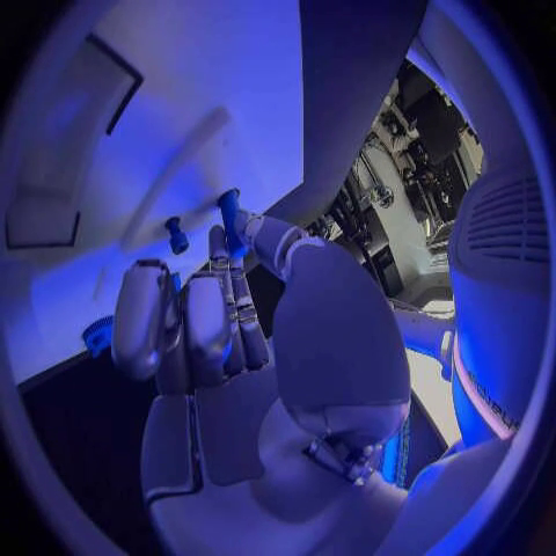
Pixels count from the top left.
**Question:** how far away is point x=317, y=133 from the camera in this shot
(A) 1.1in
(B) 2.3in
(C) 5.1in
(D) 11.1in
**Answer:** C

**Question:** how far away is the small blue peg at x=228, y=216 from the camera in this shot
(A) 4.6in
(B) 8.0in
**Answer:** A

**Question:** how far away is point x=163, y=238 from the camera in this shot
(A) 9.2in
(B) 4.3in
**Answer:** B

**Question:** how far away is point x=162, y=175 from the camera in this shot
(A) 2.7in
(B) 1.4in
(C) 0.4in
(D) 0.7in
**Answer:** A

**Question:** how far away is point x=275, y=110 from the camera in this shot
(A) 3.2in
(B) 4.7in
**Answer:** A

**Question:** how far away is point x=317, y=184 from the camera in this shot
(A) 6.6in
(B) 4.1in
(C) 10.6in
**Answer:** C

